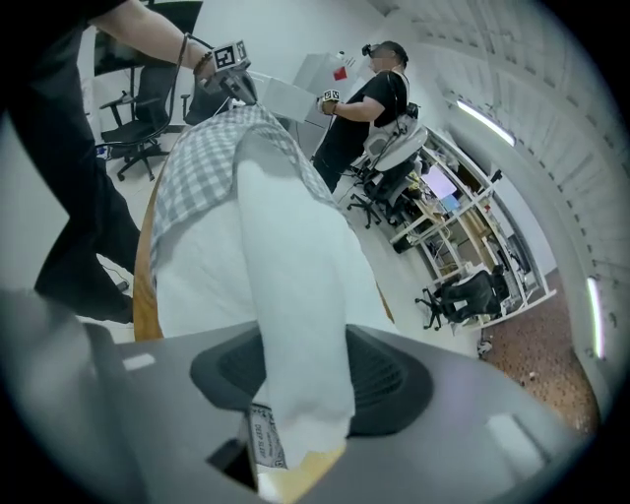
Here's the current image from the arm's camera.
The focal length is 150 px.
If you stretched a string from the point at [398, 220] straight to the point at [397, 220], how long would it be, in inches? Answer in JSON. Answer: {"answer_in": 0.9}
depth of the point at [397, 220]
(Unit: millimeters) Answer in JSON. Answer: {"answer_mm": 2198}
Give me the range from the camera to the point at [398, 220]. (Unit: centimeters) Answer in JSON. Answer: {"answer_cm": 219.1}
